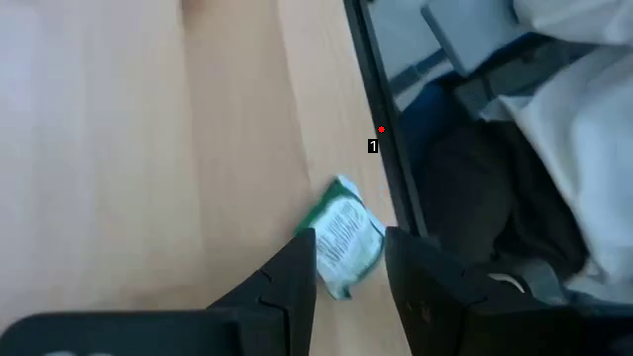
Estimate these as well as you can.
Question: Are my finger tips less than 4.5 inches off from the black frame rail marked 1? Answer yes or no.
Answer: yes

